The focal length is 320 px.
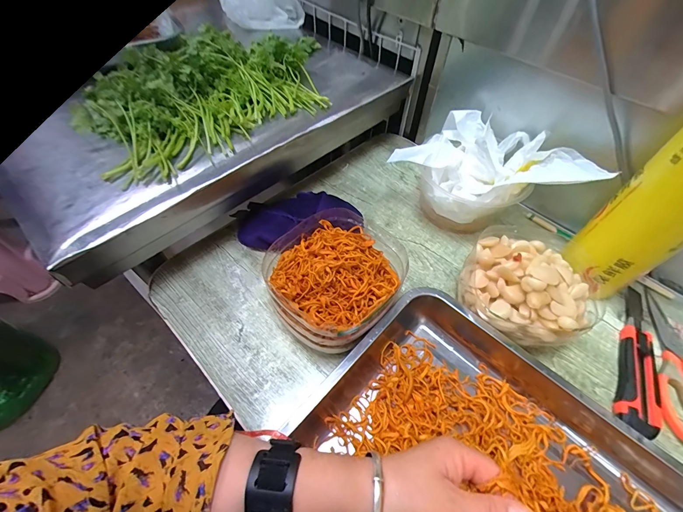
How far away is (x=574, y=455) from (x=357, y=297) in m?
0.278

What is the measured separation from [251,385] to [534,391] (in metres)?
0.325

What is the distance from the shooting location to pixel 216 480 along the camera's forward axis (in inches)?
8.99

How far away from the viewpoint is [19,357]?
0.805m

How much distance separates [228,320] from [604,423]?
44.1 centimetres

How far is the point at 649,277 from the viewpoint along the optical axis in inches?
18.52

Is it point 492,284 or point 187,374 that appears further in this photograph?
point 187,374

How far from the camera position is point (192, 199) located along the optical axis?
1.288 feet

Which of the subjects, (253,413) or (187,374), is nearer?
(253,413)

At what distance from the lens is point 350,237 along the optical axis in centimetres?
37.8

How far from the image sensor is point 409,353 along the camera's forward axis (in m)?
0.384

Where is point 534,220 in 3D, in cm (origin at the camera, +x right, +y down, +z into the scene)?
(32.2, -6.0, 52.9)

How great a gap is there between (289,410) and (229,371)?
0.086 metres

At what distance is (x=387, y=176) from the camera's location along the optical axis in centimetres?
58.3

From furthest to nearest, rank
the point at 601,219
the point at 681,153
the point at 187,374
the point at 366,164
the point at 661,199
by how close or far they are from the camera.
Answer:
the point at 187,374 → the point at 366,164 → the point at 601,219 → the point at 661,199 → the point at 681,153

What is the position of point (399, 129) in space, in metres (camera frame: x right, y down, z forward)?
(0.121, -0.262, 0.658)

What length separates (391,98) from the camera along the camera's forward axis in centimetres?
56.0

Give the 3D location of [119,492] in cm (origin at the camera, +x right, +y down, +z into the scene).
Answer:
(-15.7, 16.8, 22.4)

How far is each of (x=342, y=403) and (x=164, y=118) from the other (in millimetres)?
424

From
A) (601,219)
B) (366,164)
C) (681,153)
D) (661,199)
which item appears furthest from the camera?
(366,164)

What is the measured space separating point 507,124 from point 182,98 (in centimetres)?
48.2

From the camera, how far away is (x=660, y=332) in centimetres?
41.5

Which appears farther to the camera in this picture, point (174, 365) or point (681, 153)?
point (174, 365)
